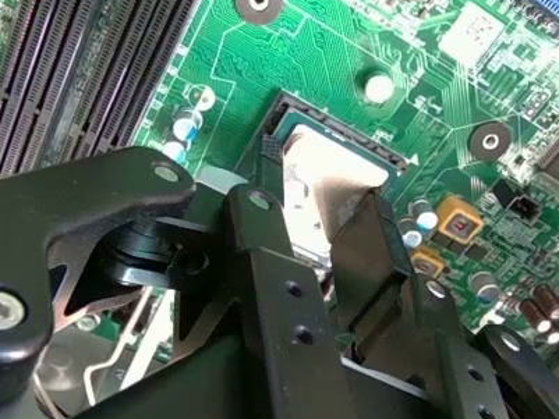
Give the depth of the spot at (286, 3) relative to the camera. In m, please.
Depth: 0.138m.
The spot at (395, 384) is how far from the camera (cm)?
Depth: 9.2cm.
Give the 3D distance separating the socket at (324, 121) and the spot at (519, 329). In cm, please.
About 10.7cm apart.
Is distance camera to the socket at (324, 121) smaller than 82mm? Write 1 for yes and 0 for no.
0
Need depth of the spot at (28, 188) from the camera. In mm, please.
The spot at (28, 188) sits about 86mm away.
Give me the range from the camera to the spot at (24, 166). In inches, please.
Close to 6.0in.
